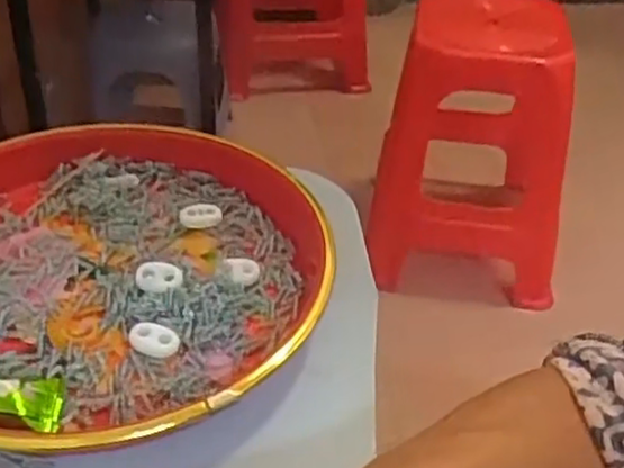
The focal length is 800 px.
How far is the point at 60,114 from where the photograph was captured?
2.362 meters

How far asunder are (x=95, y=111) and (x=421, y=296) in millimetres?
1240

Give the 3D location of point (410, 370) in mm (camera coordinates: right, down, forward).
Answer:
(169, 232, 1362)

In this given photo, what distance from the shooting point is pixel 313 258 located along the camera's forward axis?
0.407m

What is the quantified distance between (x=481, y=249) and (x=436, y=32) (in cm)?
43.9

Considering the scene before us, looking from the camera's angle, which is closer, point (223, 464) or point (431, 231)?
point (223, 464)

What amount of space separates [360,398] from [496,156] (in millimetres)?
1690

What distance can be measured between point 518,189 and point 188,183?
4.256 ft

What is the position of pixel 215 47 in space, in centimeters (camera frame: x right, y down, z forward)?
(-26.7, -51.4, 219.3)

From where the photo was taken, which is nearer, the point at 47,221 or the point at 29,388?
the point at 29,388

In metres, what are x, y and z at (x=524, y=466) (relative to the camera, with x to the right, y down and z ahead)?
(0.075, 0.081, 0.281)

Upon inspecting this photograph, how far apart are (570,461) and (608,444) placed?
0.018 m

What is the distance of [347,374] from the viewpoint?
36.3cm

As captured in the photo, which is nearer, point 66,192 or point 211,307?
point 211,307

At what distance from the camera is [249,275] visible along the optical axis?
397 mm

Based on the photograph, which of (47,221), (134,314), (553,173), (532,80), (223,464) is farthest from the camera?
(553,173)

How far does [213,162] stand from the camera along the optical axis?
463 mm

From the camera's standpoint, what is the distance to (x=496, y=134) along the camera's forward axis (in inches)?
74.16

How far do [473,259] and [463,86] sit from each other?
0.348 m

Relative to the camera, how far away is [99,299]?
385 mm

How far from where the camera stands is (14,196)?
447mm

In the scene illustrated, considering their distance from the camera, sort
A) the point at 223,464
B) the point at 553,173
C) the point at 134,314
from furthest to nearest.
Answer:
the point at 553,173, the point at 134,314, the point at 223,464

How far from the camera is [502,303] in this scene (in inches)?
62.13
